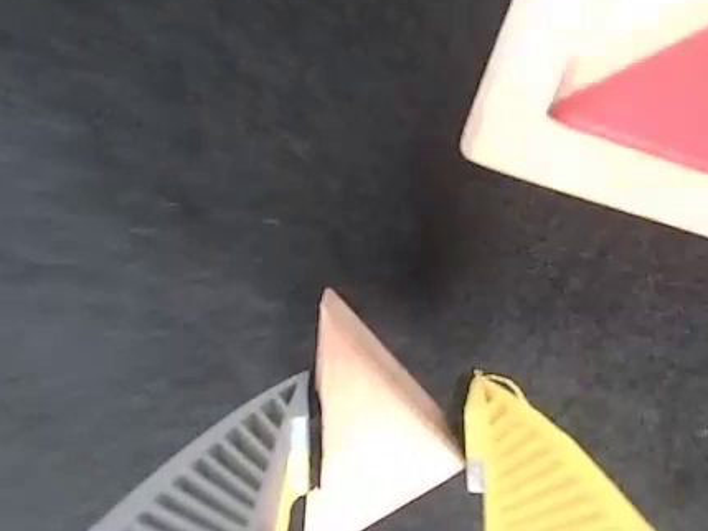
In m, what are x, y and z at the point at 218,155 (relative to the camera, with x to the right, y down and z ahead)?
(-0.022, -0.018, 0.123)

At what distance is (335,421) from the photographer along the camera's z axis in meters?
0.127

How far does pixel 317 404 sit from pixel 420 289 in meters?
0.027

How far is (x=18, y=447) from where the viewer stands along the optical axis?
151 millimetres

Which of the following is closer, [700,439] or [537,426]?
[537,426]

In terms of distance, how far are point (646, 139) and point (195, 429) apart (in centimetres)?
9.7

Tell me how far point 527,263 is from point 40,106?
0.083 meters

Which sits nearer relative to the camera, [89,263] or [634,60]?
[634,60]

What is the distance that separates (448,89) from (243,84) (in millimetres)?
32

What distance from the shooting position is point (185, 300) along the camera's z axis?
0.443 ft

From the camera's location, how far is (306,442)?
4.52 inches

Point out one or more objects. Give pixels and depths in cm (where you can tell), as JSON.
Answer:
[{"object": "wooden tray", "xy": [659, 187], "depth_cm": 11.7}, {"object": "table", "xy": [66, 145], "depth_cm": 12.3}, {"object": "pale triangle", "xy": [370, 432]}]

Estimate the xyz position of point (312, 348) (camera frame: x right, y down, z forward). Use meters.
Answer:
(-0.008, 0.015, 0.138)

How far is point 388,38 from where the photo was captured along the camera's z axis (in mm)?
114

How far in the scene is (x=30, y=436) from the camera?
0.150m

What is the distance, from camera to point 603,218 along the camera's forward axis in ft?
0.413

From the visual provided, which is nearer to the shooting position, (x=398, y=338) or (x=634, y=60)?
(x=634, y=60)

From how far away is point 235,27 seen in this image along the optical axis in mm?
114
